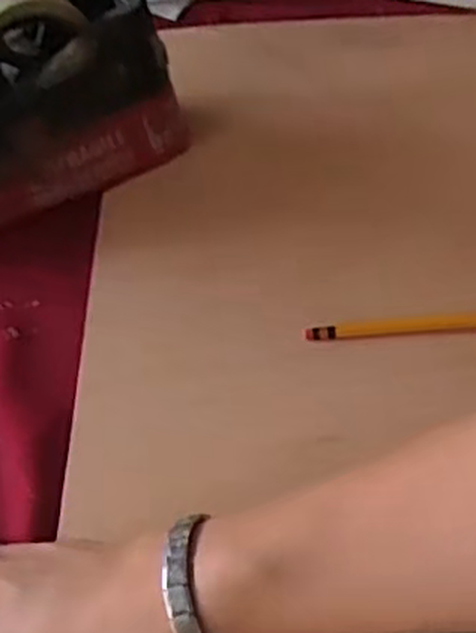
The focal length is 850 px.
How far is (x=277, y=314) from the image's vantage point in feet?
1.772

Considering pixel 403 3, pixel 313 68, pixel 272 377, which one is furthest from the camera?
pixel 403 3

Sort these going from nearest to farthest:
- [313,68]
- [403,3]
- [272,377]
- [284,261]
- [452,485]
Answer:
[452,485] < [272,377] < [284,261] < [313,68] < [403,3]

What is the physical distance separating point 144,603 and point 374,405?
23.5 centimetres

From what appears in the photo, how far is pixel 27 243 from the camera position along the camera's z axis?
59.7 cm

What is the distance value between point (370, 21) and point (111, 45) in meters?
0.259

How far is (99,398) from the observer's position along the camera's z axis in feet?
1.697

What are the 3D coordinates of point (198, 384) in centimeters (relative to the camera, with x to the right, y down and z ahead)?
(-2.3, 4.2, 51.8)

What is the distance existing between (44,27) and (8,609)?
1.292 ft

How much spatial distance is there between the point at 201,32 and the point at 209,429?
1.275ft

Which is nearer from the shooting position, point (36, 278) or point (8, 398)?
point (8, 398)

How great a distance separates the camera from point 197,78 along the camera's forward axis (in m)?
0.707

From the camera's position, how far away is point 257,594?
275 mm

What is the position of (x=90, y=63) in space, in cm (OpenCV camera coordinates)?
(-9.2, -15.9, 58.6)

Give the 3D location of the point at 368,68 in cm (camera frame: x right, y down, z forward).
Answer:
(10.4, -19.1, 68.5)

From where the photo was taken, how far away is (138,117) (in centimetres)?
61.7

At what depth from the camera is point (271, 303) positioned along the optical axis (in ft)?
1.782

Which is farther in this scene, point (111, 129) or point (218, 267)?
point (111, 129)

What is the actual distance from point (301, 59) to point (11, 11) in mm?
238

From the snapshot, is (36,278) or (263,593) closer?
(263,593)

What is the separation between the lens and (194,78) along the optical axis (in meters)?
0.705

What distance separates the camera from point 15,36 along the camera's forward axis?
0.575 meters

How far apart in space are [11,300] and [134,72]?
170 mm
